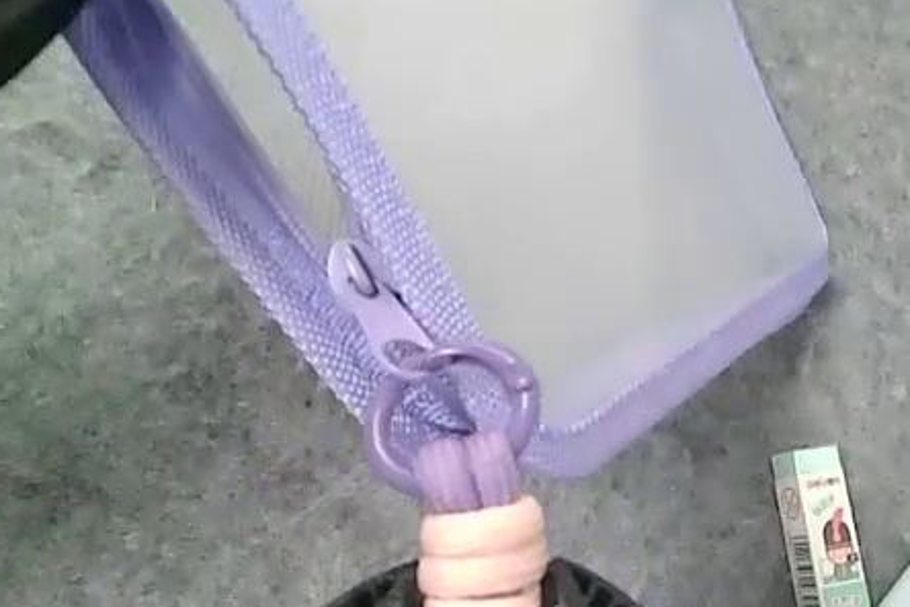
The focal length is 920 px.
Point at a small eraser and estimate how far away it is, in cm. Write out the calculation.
Position in the image: (822, 542)
Opposite edges: (788, 553), (857, 540)
Size in the image = sqrt((857 - 788)**2 + (553 - 540)**2) = 70 px
Actual size ~ 2.1 cm
Depth = focal length * actual size / size in the image = 920 * 2.1 / 70 = 27.6 cm
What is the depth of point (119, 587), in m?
0.263
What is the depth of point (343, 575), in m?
0.272
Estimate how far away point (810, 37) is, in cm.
32.9
